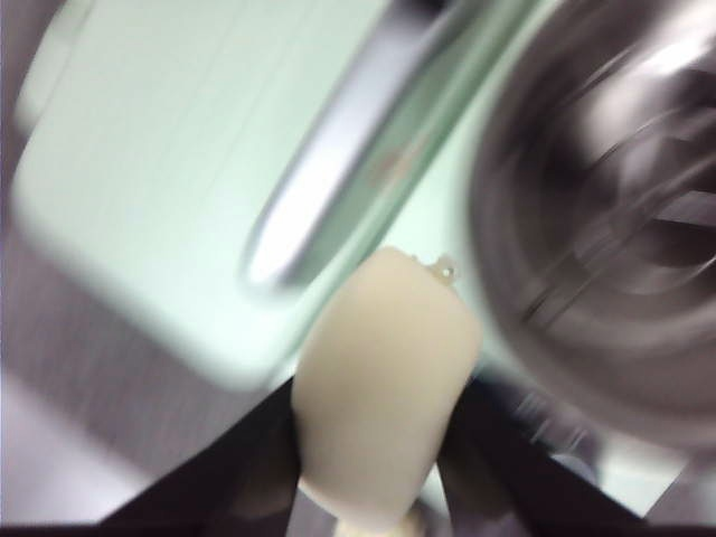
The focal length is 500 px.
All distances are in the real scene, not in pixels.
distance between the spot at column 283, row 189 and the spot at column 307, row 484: 102 millimetres.
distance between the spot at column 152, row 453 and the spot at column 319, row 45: 294 millimetres.
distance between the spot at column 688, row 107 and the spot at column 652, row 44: 30 millimetres.
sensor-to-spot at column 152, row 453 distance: 350 millimetres.
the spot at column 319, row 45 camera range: 195 millimetres.
